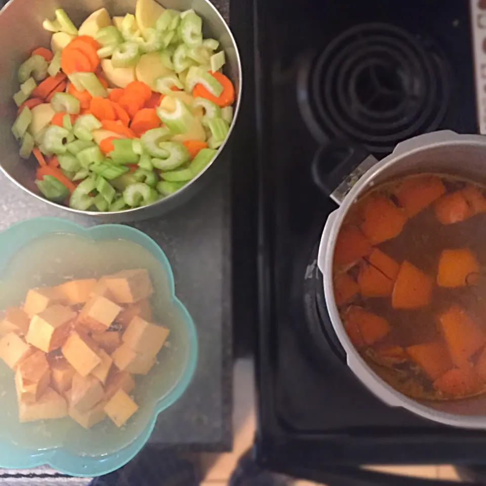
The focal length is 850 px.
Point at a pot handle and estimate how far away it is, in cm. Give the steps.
Pixel: (340, 167)
Edge pixels: (319, 188), (362, 146)
Apparent size = sqrt((362 - 319)**2 + (188 - 146)**2) = 60 px
Actual size ~ 5.2 cm
Depth = focal length * actual size / apparent size = 850 * 5.2 / 60 = 73.7 cm
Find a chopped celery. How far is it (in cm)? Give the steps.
Pixel: (172, 156)
Edge pixels: (154, 166), (186, 148)
Apparent size = sqrt((186 - 154)**2 + (166 - 148)**2) = 37 px
Actual size ~ 3.2 cm
Depth = focal length * actual size / apparent size = 850 * 3.2 / 37 = 73.5 cm
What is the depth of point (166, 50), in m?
0.779
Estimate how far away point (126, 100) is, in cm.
76.2
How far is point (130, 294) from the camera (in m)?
0.724
